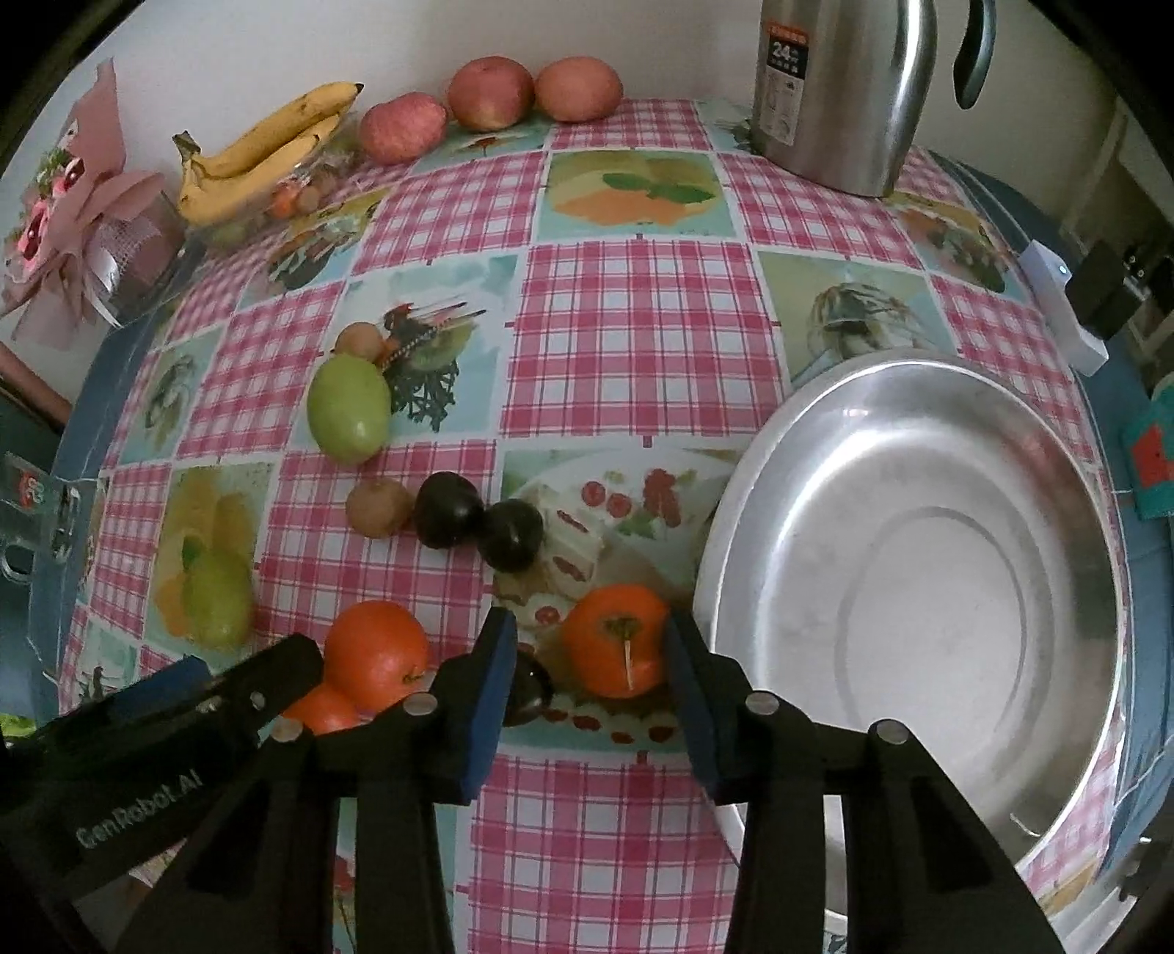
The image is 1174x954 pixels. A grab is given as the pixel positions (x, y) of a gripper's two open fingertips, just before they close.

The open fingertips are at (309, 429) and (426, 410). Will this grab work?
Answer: Yes

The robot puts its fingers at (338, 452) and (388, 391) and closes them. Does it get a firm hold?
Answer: No

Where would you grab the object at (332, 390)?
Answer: [[318, 476], [409, 369]]

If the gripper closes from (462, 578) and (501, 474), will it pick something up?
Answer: Yes

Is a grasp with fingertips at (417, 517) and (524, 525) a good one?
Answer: No

